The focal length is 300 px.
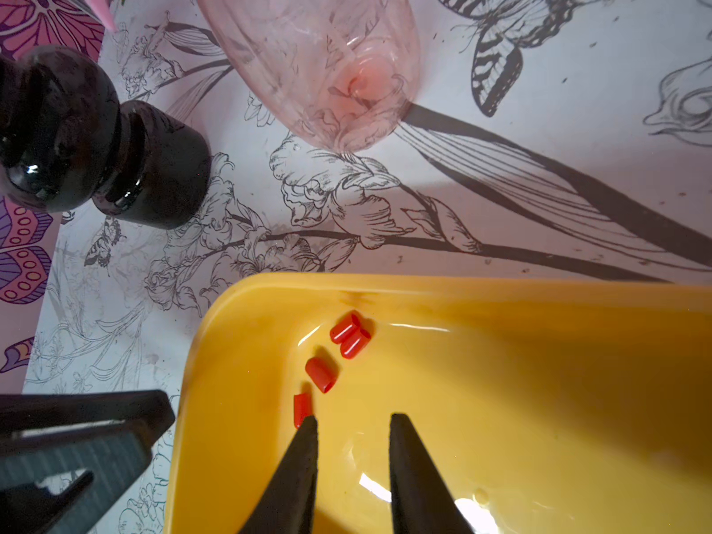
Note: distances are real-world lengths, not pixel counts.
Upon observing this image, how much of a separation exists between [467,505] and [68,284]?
18.70 inches

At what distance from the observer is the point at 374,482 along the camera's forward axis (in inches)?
6.10

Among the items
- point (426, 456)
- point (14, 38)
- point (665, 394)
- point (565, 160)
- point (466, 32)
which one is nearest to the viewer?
point (426, 456)

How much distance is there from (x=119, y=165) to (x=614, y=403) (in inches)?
11.98

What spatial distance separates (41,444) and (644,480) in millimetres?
200

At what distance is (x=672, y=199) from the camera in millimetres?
116

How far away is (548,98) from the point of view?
141 millimetres

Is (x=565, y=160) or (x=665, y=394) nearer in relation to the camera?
(x=665, y=394)

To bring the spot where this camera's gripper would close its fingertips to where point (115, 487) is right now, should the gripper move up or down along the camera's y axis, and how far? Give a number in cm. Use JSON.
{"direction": "down", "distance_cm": 1.9}

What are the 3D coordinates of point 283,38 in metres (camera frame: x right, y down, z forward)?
(-0.029, -0.085, 0.118)

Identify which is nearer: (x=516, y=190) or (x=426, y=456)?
(x=426, y=456)

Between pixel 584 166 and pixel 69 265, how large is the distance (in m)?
0.522

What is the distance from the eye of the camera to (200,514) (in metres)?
0.144

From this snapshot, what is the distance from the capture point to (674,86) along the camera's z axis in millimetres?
120

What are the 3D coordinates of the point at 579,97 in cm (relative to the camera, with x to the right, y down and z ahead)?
(10.1, -7.2, 13.5)

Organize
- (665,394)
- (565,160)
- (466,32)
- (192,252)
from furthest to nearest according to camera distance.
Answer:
(192,252)
(466,32)
(565,160)
(665,394)

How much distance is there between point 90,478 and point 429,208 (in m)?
0.171

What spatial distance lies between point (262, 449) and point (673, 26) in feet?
0.892

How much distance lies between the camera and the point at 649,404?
0.361ft

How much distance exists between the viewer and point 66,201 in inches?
7.83

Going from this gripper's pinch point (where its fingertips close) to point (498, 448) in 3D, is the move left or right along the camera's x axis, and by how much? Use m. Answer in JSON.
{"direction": "right", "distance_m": 0.061}

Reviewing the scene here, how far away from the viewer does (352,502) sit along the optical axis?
0.160 m

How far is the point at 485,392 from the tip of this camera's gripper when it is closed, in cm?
7.0

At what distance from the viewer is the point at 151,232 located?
0.293 metres

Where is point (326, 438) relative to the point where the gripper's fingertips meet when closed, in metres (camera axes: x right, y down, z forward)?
(-0.016, 0.040, 0.074)

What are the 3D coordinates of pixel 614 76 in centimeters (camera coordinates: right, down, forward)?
(11.3, -7.7, 12.9)

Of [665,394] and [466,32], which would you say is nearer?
[665,394]
